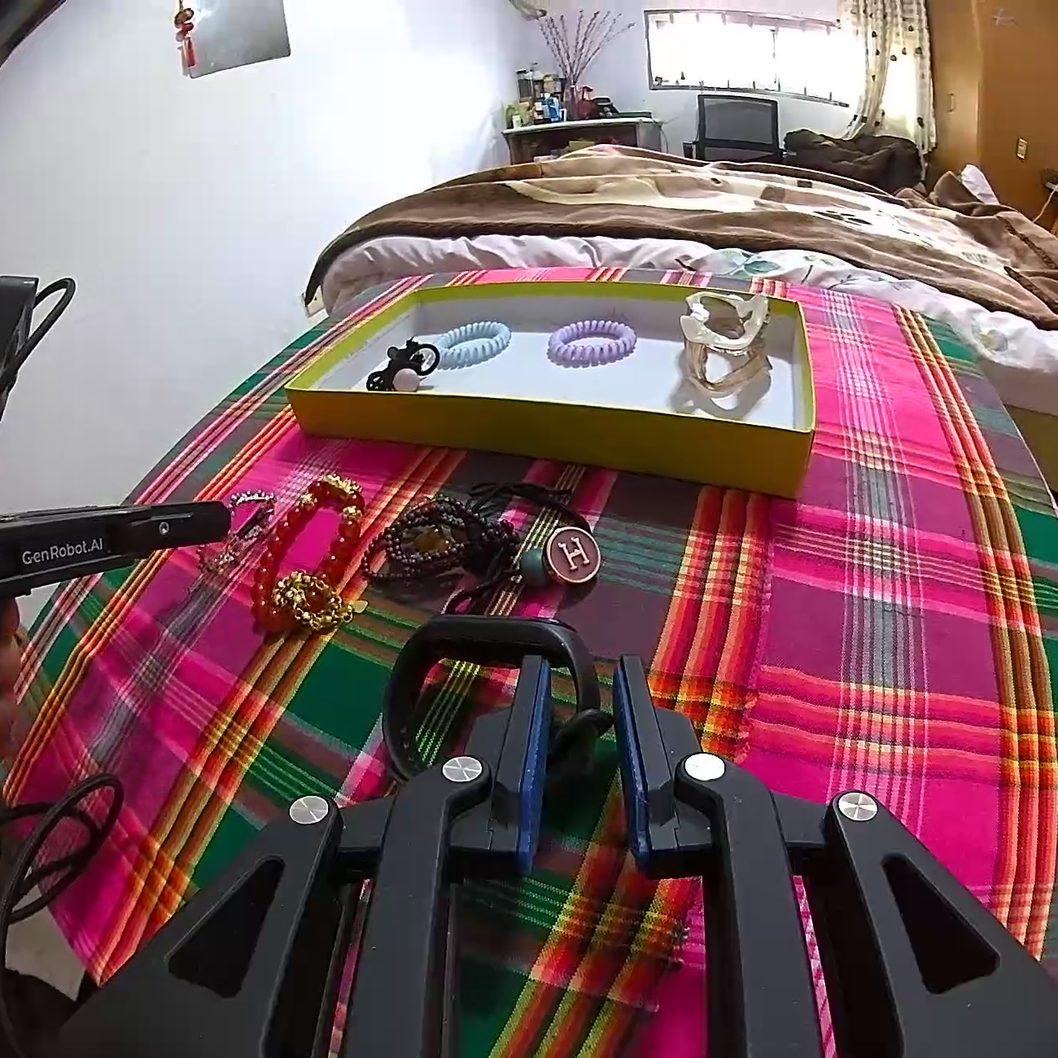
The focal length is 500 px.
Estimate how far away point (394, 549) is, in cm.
18.3
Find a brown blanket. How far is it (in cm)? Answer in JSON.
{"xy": [849, 218], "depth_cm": 83.4}
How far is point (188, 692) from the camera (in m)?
0.154
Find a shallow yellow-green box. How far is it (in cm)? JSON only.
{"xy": [631, 413], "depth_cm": 18.6}
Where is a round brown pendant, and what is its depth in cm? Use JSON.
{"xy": [573, 556], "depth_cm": 17.1}
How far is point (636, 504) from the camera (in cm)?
20.1
